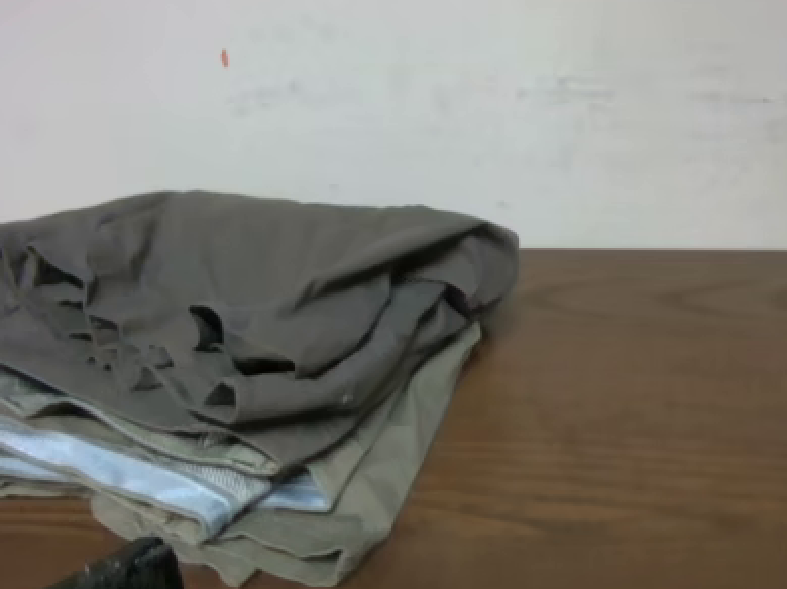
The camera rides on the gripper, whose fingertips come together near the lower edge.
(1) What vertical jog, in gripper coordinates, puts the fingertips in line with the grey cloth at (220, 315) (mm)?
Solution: 51 mm down.
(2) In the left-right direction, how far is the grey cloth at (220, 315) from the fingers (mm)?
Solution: 125 mm left.
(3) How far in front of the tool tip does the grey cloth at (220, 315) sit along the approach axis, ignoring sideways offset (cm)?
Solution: 20.3 cm.
